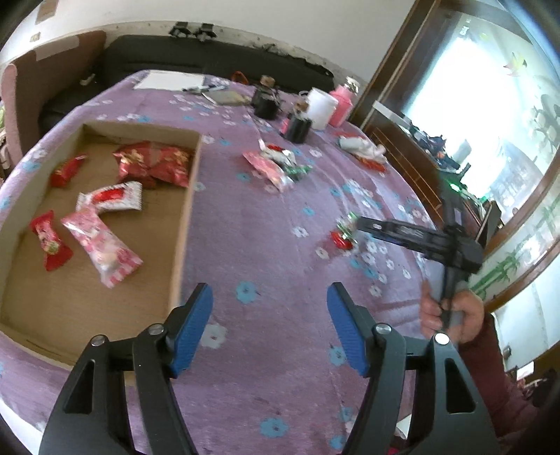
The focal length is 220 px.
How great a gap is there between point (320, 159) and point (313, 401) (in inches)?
16.50

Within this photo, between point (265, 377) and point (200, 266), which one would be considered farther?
point (200, 266)

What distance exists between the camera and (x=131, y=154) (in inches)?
8.37

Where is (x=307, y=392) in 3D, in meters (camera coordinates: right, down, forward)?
(0.033, 0.142, 0.147)

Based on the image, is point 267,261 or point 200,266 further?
point 267,261

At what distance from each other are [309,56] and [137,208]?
1863 millimetres

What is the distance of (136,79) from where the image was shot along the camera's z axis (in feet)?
1.422

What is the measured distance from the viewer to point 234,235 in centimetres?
23.4

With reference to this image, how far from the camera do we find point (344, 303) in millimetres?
87

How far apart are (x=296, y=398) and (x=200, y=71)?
1.632 m

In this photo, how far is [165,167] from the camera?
0.230m

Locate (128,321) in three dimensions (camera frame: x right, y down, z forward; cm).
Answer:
(-11.3, 7.3, 13.4)

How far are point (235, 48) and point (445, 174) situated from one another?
1.581 metres

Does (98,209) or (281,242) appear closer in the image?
(98,209)

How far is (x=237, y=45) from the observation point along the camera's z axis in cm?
113.3

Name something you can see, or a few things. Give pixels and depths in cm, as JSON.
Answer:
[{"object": "shallow brown cardboard tray", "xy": [185, 224], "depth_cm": 17.6}]

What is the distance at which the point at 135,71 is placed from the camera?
95.4 cm

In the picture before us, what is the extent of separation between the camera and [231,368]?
5.70 inches
